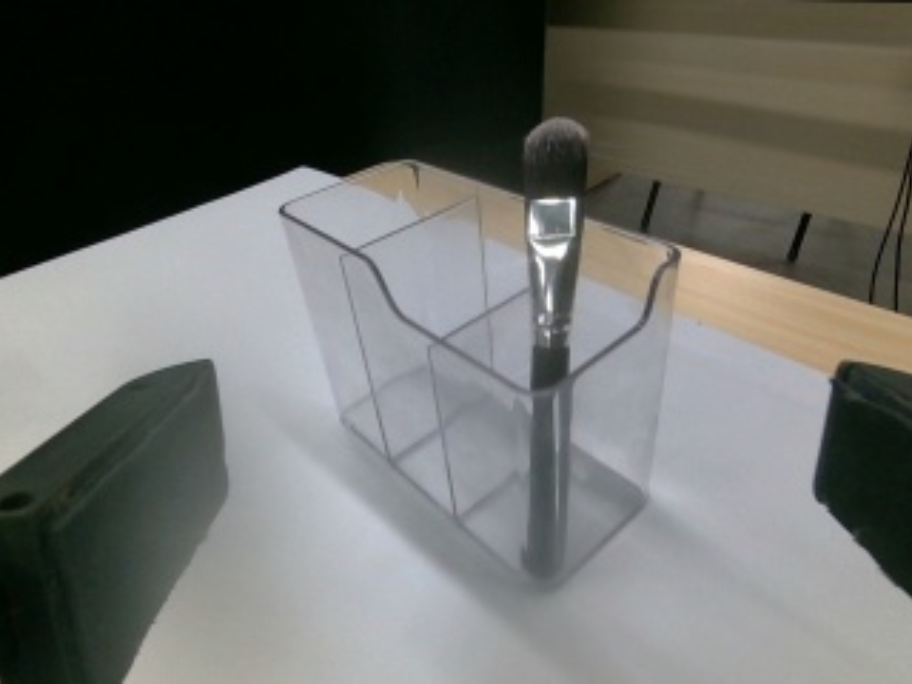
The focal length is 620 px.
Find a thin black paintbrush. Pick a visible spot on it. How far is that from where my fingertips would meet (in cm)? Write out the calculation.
Where the fingertips would meet: pixel (512, 376), depth ~ 11.2 cm
Thin black paintbrush: pixel (554, 146), depth ~ 18.4 cm
Forward = object depth - fingertip depth = 18.4 - 11.2 = 7.2 cm
Right of the fingertips ~ 1.8 cm
Down from the fingertips ~ -6.4 cm
Distance = sqrt(forward**2 + right**2 + down**2) = sqrt(7.2**2 + 1.8**2 + (-6.4)**2) = 9.8 cm
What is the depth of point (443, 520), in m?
0.226
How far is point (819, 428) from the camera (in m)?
0.242
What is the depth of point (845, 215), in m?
1.232
